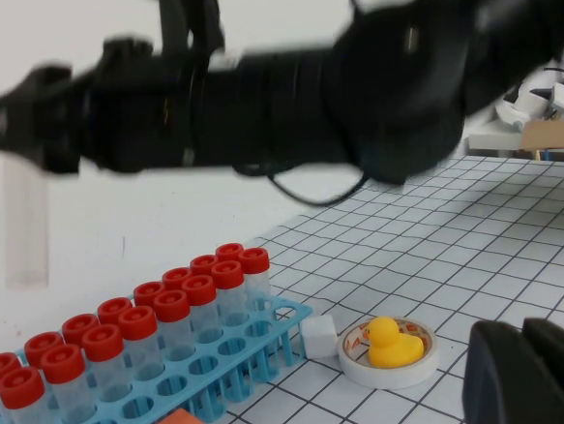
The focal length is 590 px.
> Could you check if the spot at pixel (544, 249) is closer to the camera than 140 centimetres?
Yep.
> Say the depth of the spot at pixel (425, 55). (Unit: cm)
Roughly 23.7 centimetres.
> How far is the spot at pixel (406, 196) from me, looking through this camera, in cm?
Roughly 101.9 centimetres.
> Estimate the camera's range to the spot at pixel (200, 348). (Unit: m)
Roughly 0.528 metres.
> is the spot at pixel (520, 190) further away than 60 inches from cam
Nope.
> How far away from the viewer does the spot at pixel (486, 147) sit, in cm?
Roughly 136.8 centimetres.
